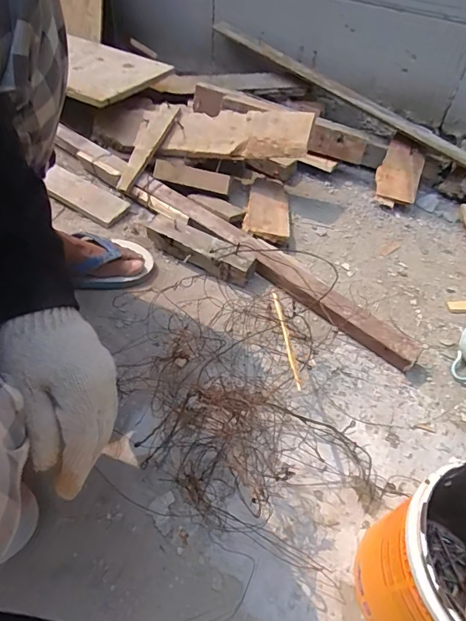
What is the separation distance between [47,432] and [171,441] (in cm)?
23.6

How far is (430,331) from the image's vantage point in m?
0.689

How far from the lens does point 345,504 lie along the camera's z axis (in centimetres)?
49.8

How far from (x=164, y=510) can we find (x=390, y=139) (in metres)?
0.902

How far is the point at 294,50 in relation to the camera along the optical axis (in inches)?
41.73

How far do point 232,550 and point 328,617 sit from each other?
0.113m

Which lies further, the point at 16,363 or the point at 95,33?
the point at 95,33

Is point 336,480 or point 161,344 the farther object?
point 161,344

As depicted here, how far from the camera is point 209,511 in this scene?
47.6 cm

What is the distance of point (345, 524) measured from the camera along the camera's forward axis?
484mm

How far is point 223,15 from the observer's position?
1.107 metres

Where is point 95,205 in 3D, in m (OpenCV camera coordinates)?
(-0.265, -0.203, 0.820)

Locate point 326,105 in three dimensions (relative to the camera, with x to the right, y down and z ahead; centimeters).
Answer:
(23.2, -51.1, 105.7)

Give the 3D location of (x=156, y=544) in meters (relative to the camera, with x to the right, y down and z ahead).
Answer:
(-0.082, 0.250, 0.454)

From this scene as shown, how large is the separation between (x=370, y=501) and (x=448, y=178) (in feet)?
2.448

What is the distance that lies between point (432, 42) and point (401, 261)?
19.12 inches

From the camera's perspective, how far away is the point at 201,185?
2.786 ft

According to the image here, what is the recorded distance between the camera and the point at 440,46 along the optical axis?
2.887 ft

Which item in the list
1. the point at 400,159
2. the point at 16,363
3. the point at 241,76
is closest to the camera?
the point at 16,363

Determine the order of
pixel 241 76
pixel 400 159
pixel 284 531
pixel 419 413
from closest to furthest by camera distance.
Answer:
pixel 284 531 → pixel 419 413 → pixel 400 159 → pixel 241 76

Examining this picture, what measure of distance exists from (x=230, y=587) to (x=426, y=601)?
0.653 feet

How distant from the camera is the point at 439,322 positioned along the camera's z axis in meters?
0.702

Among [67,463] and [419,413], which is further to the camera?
[419,413]
